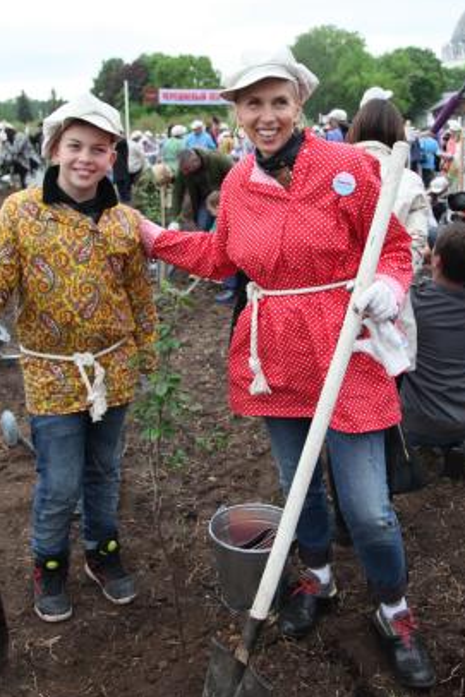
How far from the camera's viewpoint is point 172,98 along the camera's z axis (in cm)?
3286

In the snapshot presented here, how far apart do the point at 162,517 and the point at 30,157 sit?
1287 cm

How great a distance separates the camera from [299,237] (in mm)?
2414

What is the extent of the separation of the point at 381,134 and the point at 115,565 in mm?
2285

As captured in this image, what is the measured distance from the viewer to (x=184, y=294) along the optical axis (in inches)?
118

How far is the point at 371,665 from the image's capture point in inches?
113

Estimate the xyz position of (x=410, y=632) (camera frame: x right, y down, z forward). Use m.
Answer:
(0.65, 1.02, 2.81)

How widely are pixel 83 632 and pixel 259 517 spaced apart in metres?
0.86

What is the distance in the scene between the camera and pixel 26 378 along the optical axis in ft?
9.38

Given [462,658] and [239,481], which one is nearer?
[462,658]

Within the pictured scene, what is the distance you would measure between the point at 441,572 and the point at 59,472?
1.75 meters

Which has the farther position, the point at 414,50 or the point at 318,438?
the point at 414,50

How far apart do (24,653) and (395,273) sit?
200cm

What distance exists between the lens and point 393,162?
215cm

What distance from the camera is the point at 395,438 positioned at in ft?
9.37

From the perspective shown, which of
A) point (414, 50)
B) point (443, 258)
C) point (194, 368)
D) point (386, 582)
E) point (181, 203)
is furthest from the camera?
point (414, 50)

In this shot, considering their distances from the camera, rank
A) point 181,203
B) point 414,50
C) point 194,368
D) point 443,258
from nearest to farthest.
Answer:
point 443,258 < point 194,368 < point 181,203 < point 414,50

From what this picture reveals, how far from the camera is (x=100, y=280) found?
2.72 meters

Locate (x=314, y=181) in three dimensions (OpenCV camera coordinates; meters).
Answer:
(0.27, -0.55, 2.43)

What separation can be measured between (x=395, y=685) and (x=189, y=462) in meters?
2.02

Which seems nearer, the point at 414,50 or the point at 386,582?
the point at 386,582

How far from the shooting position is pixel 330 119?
1427 cm

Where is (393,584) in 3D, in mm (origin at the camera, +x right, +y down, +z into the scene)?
(567, 823, 2706)
